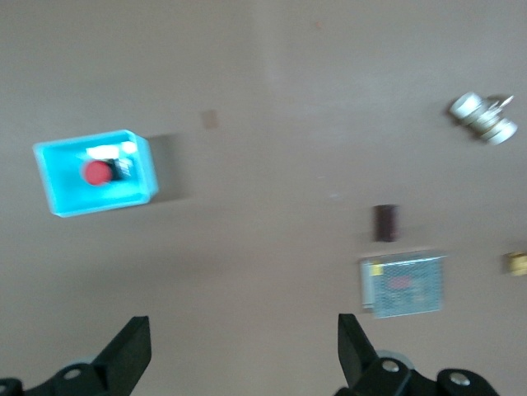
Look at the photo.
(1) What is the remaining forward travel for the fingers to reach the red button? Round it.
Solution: about 0.32 metres
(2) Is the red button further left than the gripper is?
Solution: yes
